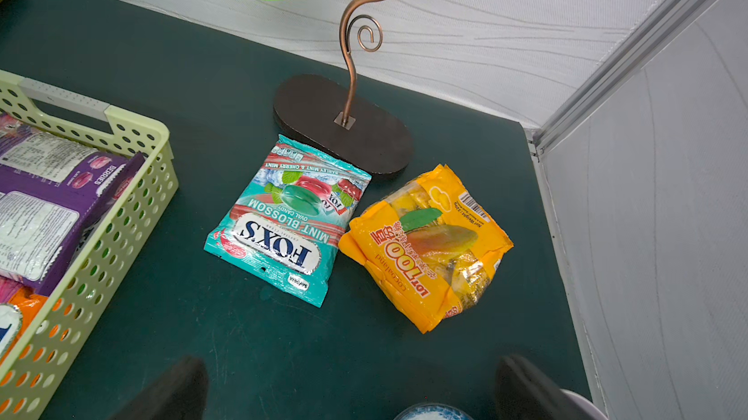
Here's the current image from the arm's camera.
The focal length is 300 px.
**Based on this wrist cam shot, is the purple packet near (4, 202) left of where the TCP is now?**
Yep

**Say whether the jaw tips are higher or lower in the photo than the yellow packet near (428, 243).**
Lower

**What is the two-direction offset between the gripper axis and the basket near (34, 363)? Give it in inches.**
Left: 8.8 inches, down: 4.1 inches

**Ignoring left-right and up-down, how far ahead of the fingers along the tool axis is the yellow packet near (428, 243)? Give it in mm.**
~228 millimeters

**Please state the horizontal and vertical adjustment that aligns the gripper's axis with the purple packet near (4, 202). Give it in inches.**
Left: 11.7 inches, down: 1.2 inches

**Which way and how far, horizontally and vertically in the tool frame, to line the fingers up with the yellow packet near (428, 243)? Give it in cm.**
Right: 9.0 centimeters, down: 10.7 centimeters

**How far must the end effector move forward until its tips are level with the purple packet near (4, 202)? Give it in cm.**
~16.8 centimeters

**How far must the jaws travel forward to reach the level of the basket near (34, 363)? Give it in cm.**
~8.0 centimeters

